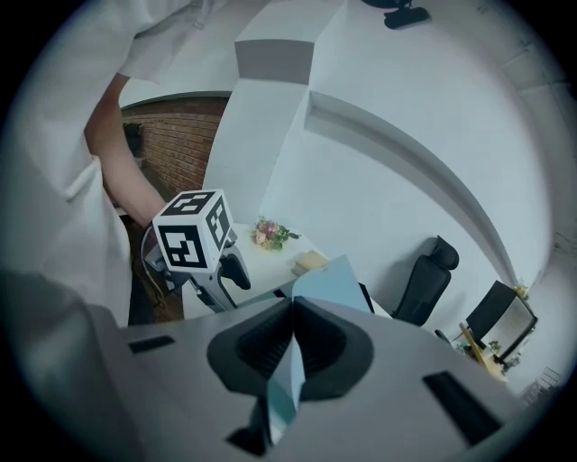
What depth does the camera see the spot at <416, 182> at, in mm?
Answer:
About 615 millimetres
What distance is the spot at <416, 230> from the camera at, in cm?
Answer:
About 69.6 centimetres
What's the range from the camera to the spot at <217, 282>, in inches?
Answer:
About 6.7 inches
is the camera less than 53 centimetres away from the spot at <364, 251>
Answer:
No
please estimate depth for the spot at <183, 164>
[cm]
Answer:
About 90.3 centimetres
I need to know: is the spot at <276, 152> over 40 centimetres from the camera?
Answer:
Yes
